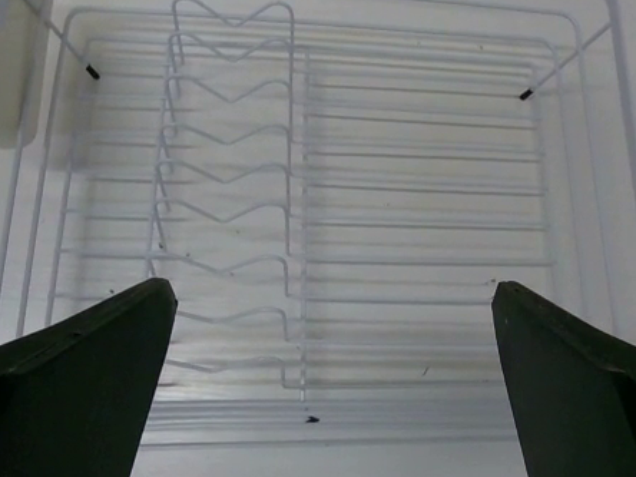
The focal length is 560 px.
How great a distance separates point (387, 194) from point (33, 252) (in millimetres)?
265

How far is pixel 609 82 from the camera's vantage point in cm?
48.6

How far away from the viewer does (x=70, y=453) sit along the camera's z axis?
105 mm

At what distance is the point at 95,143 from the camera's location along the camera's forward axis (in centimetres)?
43.9

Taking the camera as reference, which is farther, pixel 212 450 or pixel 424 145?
pixel 424 145

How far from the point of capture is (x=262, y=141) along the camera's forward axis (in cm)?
44.9

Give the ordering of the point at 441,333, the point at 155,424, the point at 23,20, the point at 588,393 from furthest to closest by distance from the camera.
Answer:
1. the point at 441,333
2. the point at 155,424
3. the point at 23,20
4. the point at 588,393

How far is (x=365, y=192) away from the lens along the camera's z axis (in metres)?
0.445

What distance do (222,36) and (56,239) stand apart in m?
0.208

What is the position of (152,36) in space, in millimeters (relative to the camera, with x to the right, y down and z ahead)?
(-136, -166, 465)

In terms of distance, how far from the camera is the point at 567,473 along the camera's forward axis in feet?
0.309

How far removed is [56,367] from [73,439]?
0.016m

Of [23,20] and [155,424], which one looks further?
[155,424]

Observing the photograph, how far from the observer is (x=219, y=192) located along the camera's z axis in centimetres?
43.7

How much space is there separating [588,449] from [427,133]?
15.61 inches

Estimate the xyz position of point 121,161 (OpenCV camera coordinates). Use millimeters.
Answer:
(-150, -59, 437)

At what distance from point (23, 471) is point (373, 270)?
1.151 feet

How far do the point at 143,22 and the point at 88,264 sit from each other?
8.06 inches

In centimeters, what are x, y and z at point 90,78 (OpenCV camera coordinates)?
(-17.9, -12.7, 45.1)

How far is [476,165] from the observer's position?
45.7 cm

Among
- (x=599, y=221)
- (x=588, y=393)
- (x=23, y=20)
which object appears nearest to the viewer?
(x=588, y=393)

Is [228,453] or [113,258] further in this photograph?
[113,258]

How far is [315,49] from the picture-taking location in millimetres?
467
